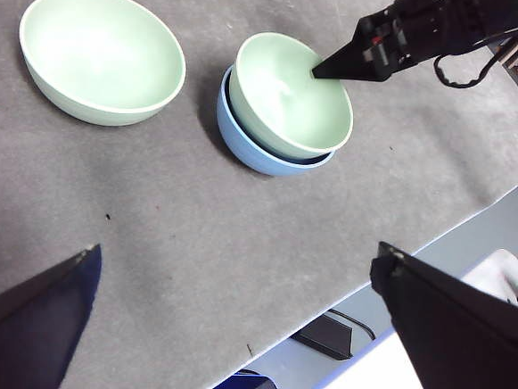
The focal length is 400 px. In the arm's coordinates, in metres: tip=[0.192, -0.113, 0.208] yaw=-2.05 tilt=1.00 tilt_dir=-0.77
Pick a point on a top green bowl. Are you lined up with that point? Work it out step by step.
Top green bowl: pixel (102, 58)
Going straight down, the gripper lands at: (120, 358)
Gap right in the picture ≈ -0.063 m
Gap up in the picture ≈ 0.266 m
Picture right, in the arm's axes = (cos(yaw), sin(yaw)) = (cos(-2.05), sin(-2.05)) = (-0.461, -0.887)
Picture up, in the arm's axes = (-sin(yaw), cos(yaw)) = (0.887, -0.461)
Move = gap right · picture right + gap up · picture up = -0.063 · (-0.461, -0.887) + 0.266 · (0.887, -0.461) = (0.265, -0.067) m
Goal = tip + move = (0.192, -0.113) + (0.265, -0.067) = (0.457, -0.180) m
Distance to move = √(0.265² + (-0.067)²) = 0.273 m
Lined up (within 0.02 m)? 0.273 ≥ 0.02, so no
